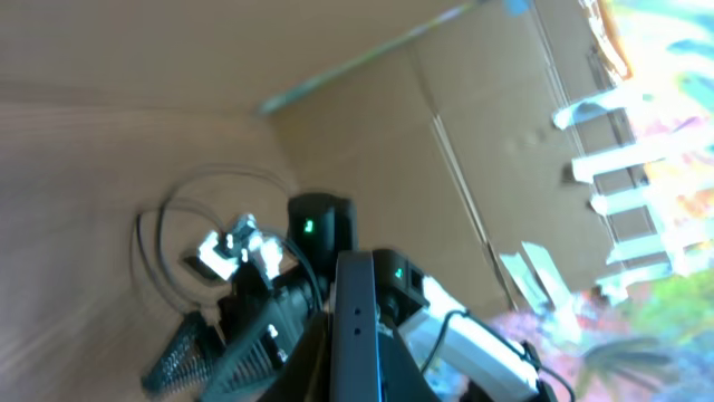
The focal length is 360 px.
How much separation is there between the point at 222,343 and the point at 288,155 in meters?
0.787

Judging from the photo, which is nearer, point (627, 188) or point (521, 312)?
point (627, 188)

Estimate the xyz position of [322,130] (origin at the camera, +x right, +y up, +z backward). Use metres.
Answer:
(-0.101, 0.206, -1.044)

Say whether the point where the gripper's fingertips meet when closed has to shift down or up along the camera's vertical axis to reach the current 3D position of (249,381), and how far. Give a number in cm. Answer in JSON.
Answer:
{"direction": "down", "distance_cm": 10.1}

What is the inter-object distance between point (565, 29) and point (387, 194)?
600 millimetres

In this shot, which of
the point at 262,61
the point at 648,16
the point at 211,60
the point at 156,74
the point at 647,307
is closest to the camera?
the point at 156,74

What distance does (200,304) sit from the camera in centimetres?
56.6

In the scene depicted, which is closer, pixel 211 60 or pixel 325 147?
pixel 211 60

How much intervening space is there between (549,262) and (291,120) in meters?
0.825

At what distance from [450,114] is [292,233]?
28.37 inches

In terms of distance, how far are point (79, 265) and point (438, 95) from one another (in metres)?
0.841

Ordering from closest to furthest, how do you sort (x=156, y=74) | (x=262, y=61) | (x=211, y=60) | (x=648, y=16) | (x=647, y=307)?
(x=156, y=74) < (x=211, y=60) < (x=262, y=61) < (x=648, y=16) < (x=647, y=307)

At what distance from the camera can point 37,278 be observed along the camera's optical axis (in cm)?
37.6

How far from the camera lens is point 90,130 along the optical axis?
503mm

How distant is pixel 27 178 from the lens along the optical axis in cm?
40.4

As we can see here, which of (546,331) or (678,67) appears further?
(546,331)

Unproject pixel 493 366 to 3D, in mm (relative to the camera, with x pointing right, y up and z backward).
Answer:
(154, -187, -407)

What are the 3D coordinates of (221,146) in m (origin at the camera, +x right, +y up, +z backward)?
(-0.299, 0.120, -0.792)

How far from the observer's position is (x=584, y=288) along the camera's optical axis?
975 millimetres

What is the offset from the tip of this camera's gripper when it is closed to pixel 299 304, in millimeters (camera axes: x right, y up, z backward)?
(-54, -64, -248)

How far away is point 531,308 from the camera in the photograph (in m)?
1.018

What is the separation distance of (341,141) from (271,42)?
1.434 feet

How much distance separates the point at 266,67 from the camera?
0.735 metres

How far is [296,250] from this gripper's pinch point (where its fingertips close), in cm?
28.2

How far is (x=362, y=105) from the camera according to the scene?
1.005 m

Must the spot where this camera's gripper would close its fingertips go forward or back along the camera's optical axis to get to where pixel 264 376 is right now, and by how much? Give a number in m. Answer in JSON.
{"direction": "forward", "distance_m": 0.182}

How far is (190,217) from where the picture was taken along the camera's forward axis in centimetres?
61.7
